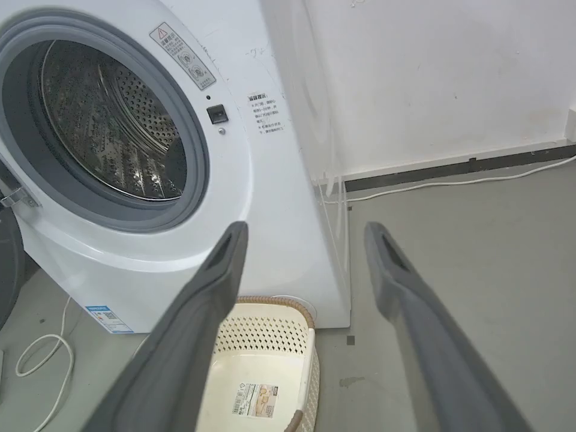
For this image, determine the depth of the spot at [191, 114].
Options: 616 mm | 382 mm
382 mm
what depth is the spot at [9, 52] at
Options: 1034 mm | 615 mm | 217 mm | 365 mm
365 mm
From where the camera sits, does the spot at [210, 62] lie nearer than the spot at [459, 31]?
Options: Yes | No
Yes
distance from camera to the spot at [38, 363]?
Options: 763 mm | 1591 mm
763 mm
If you stretched a string from the spot at [460, 48] straight to the spot at [9, 52], how long would it be?
Options: 1810 mm | 3740 mm | 876 mm | 7728 mm
876 mm
Find out if the spot at [327, 166] is farther than 1000 mm from the camera
Options: No | Yes
No
